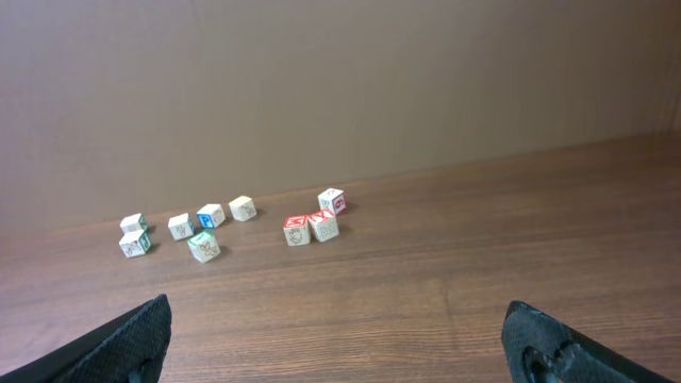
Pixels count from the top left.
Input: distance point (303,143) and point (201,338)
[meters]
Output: 0.356
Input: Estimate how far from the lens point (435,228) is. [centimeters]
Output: 44.7
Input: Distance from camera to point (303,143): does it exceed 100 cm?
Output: No
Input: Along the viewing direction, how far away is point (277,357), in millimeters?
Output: 312
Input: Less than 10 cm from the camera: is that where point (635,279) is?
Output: No
